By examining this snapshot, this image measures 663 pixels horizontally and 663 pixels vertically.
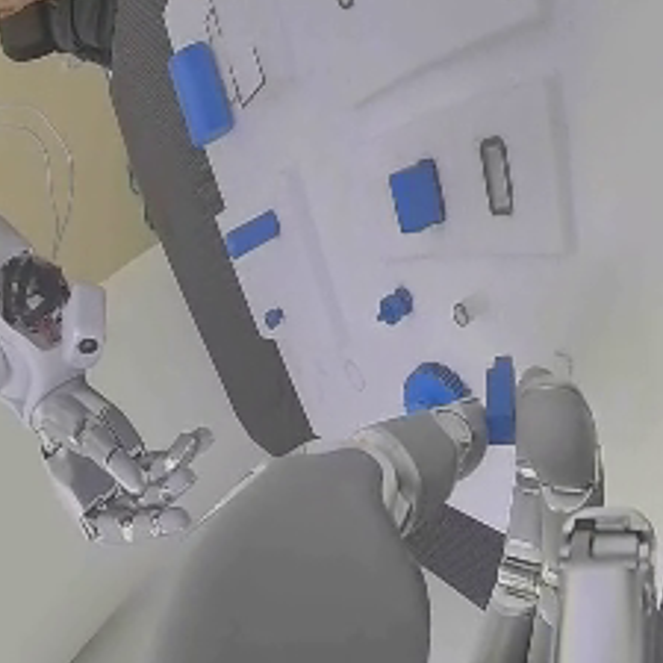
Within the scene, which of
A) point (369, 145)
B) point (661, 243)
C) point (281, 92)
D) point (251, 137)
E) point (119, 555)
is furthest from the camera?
point (119, 555)

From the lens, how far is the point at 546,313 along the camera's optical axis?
0.503 ft

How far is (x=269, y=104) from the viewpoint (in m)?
0.265

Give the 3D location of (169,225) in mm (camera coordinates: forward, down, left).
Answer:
(611, -136, 245)

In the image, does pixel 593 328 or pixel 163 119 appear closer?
pixel 593 328

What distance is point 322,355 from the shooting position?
1.157ft

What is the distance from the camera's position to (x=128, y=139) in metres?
0.617

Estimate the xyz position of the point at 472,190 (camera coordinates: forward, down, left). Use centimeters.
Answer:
(15.6, -4.8, -5.3)

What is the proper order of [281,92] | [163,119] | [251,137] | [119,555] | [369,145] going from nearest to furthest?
[369,145] < [281,92] < [251,137] < [163,119] < [119,555]

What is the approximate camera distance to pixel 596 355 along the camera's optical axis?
13.9 cm

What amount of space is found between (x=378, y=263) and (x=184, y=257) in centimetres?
46.4

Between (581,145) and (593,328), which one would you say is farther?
(593,328)

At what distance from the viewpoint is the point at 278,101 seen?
255mm

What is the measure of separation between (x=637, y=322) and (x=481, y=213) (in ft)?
0.230

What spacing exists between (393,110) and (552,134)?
7.8 centimetres

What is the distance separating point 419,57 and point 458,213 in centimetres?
5.4

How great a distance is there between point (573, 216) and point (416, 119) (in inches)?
2.90

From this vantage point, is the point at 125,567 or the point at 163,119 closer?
the point at 163,119

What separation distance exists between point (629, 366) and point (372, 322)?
0.554ft

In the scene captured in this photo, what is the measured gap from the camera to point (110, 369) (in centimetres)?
147.4

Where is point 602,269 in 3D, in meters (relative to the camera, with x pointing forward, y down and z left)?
(0.124, -0.024, -0.094)

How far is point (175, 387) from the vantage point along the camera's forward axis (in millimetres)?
1643

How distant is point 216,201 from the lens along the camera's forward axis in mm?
422
